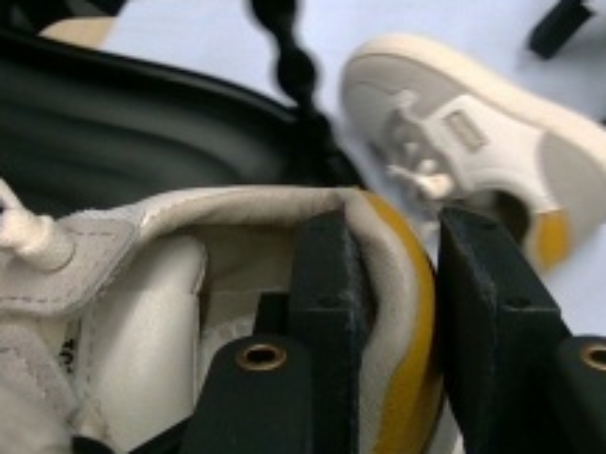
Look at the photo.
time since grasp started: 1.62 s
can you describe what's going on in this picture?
a dark gripper is closed around the back of a pale shoe with a mustard yellow heel. a similar shoe lies blurry in the background on a light surface. there's also a black, curved object on the left.

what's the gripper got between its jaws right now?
the heel of a light-coloured sneaker

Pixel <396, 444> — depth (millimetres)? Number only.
82

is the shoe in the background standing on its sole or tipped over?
it looks tipped over on its side.

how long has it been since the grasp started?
it's been 1.62 s since the grasp started.

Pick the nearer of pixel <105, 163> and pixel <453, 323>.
pixel <453, 323>

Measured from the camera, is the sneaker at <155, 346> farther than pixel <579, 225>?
No

